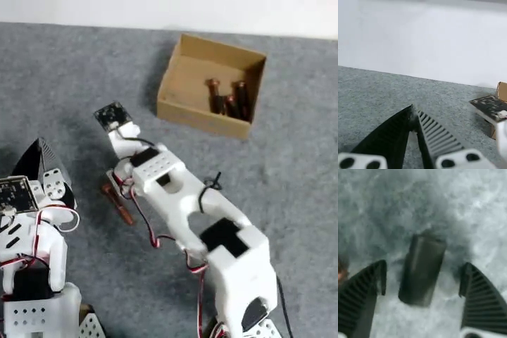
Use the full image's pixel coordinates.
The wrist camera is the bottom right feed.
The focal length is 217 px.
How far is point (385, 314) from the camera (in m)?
0.123
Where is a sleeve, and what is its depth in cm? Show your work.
Location: (422, 277)
Endpoints: (403, 264), (438, 274)
Span in the image = sqrt((438 - 403)**2 + (274 - 264)**2) = 36 px
Actual span ~ 1.9 cm
Distance = focal length * actual span / span in the image = 217 * 1.9 / 36 = 11.5 cm
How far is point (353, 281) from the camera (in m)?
0.100
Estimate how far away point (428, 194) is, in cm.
11.9
